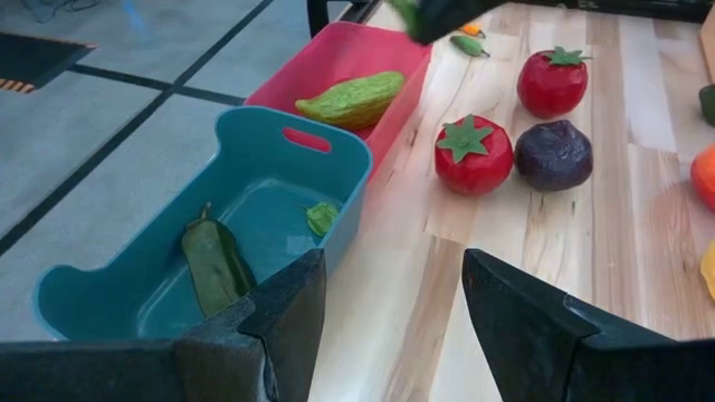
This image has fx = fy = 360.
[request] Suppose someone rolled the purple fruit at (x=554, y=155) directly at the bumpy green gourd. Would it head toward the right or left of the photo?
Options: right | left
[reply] left
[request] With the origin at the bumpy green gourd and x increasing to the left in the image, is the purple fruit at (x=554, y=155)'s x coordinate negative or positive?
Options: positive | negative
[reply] negative
